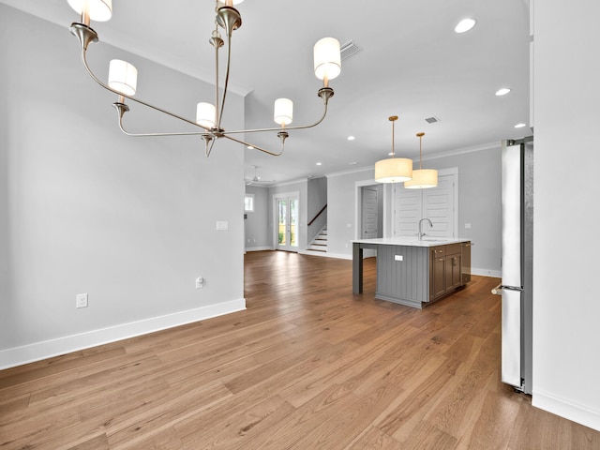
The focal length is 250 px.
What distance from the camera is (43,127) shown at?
2.07 m

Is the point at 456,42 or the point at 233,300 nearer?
the point at 456,42

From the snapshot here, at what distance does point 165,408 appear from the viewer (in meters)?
1.53

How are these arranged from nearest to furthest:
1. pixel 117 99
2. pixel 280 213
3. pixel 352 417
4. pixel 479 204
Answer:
pixel 352 417 < pixel 117 99 < pixel 479 204 < pixel 280 213

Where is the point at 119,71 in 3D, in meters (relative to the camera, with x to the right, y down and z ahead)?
(-1.19, -1.01, 1.67)

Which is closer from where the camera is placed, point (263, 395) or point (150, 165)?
point (263, 395)

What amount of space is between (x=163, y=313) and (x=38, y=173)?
5.40 feet

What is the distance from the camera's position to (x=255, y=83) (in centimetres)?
314

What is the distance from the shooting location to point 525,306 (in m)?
1.65

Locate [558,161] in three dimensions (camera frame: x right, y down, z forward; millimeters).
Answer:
(1483, -363, 1450)

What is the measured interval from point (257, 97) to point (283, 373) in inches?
130

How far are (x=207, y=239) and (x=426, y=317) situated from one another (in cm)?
279

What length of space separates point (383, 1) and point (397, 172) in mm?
2065

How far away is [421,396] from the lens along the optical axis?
163 cm

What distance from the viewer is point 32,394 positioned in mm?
1653

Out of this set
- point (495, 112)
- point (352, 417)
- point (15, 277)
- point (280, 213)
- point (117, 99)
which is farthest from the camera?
point (280, 213)

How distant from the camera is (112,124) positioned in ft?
7.76

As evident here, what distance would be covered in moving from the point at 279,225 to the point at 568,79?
9983 millimetres

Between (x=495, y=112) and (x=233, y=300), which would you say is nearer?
(x=233, y=300)

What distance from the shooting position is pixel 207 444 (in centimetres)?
127

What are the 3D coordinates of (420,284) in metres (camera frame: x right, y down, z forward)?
(1.62, 0.80, 3.39)

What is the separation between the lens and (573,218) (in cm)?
141

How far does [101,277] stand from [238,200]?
1.61 metres
